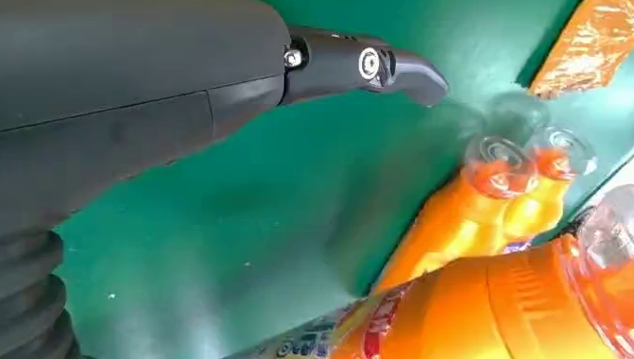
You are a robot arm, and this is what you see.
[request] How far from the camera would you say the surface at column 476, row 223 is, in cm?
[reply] ~32.7 cm
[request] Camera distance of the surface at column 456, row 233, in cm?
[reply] ~33.5 cm
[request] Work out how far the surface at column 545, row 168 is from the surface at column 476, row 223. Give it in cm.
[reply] ~8.4 cm
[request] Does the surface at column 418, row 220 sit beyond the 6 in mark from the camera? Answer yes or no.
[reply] yes
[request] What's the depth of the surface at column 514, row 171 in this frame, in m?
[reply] ~0.314 m
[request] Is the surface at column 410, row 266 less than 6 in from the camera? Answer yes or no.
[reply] no
